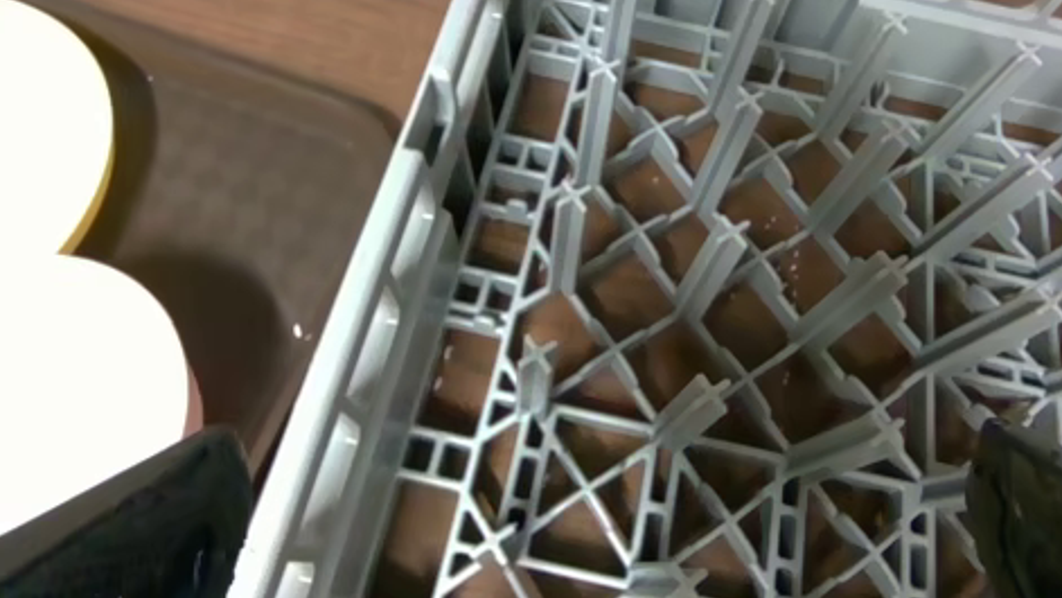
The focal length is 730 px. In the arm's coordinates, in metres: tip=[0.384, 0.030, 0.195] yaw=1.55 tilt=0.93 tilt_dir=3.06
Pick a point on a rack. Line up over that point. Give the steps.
Rack: at (783, 269)
Where the gripper would land: (554, 570)
Error right in the picture ≈ 0.097 m
Error up in the picture ≈ 0.122 m
Picture right, in the arm's axes = (cos(yaw), sin(yaw)) = (cos(1.55), sin(1.55)) = (0.021, 1.000)
Picture up, in the arm's axes = (-sin(yaw), cos(yaw)) = (-1.000, 0.021)
Move = error right × picture right + error up × picture up = 0.097 × (0.021, 1.000) + 0.122 × (-1.000, 0.021) = (-0.120, 0.100) m
Target = tip + move = (0.384, 0.030) + (-0.120, 0.100) = (0.264, 0.130) m
Distance to move = √((-0.120)² + 0.100²) = 0.156 m
Lined up to begin with (within 0.02 m)? 0.156 ≥ 0.02, so no
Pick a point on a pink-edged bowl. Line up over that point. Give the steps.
Pink-edged bowl: at (34, 391)
Where the gripper would land: (554, 570)
Error right in the picture ≈ -0.198 m
Error up in the picture ≈ 0.059 m
Picture right, in the arm's axes = (cos(yaw), sin(yaw)) = (cos(1.55), sin(1.55)) = (0.021, 1.000)
Picture up, in the arm's axes = (-sin(yaw), cos(yaw)) = (-1.000, 0.021)
Move = error right × picture right + error up × picture up = -0.198 × (0.021, 1.000) + 0.059 × (-1.000, 0.021) = (-0.063, -0.197) m
Target = tip + move = (0.384, 0.030) + (-0.063, -0.197) = (0.321, -0.167) m
Distance to move = √((-0.063)² + (-0.197)²) = 0.207 m
Lined up to begin with (within 0.02 m)? 0.207 ≥ 0.02, so no
